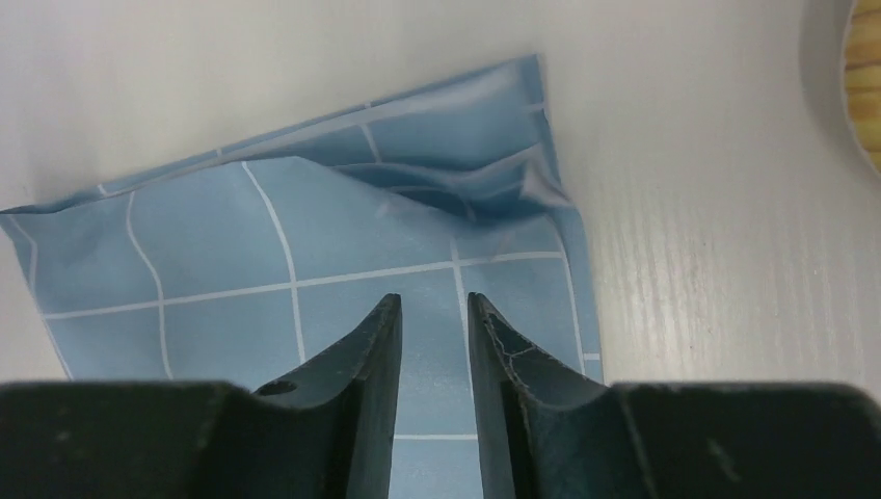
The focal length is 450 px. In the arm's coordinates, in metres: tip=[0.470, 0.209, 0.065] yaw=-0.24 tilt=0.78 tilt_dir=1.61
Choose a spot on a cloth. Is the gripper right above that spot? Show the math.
Cloth: pixel (209, 265)
Spot straight below the gripper: (464, 273)
Error right in the image ≈ -0.135 m
Error up in the image ≈ -0.002 m
Image right, in the arm's axes = (cos(yaw), sin(yaw)) = (cos(-0.24), sin(-0.24)) = (0.971, -0.238)
Image up, in the arm's axes = (-sin(yaw), cos(yaw)) = (0.238, 0.971)
Move = error right · image right + error up · image up = -0.135 · (0.971, -0.238) + (-0.002) · (0.238, 0.971) = (-0.132, 0.030) m
New position = tip + move = (0.470, 0.209) + (-0.132, 0.030) = (0.338, 0.239) m
Length of the move = √((-0.132)² + 0.030²) = 0.135 m
Lined up (within 0.02 m)? 0.135 ≥ 0.02, so no
